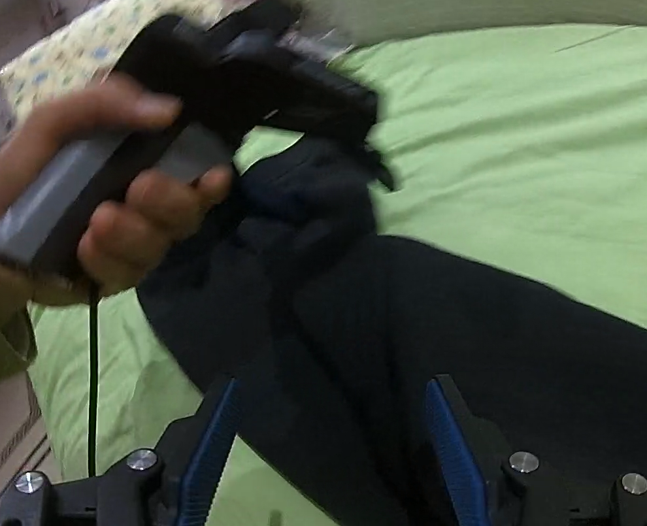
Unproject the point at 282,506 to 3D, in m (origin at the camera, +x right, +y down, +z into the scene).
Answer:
(-0.019, 0.107, 0.152)

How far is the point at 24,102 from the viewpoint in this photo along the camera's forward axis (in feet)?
1.661

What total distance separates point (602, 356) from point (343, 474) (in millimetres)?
118

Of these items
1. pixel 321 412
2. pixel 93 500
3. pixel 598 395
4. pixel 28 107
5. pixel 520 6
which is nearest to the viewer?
pixel 93 500

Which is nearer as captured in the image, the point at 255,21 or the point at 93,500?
the point at 93,500

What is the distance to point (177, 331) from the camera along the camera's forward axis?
0.853ft

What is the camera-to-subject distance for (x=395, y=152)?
1.079 ft

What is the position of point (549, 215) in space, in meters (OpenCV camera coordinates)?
(0.129, -0.029, 0.202)

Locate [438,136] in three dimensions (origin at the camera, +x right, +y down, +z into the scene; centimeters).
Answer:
(9.4, -10.6, 31.1)

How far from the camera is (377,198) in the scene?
289 millimetres

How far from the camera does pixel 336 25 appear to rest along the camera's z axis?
570 mm

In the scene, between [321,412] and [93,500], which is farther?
[321,412]

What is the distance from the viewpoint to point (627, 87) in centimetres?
23.0

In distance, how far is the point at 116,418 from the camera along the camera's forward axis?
0.825 ft

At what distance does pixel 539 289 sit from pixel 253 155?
0.390 meters

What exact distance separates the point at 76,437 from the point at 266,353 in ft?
0.657

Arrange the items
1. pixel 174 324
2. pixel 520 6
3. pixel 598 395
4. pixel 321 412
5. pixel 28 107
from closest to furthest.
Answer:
pixel 598 395, pixel 321 412, pixel 174 324, pixel 520 6, pixel 28 107

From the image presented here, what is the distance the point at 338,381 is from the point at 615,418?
4.86 inches

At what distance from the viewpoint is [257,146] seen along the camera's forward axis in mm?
486

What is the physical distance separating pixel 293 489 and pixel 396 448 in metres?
0.050

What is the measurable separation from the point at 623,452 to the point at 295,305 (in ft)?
0.593

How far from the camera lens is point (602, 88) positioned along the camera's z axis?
0.245 m

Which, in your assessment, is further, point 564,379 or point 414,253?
point 414,253
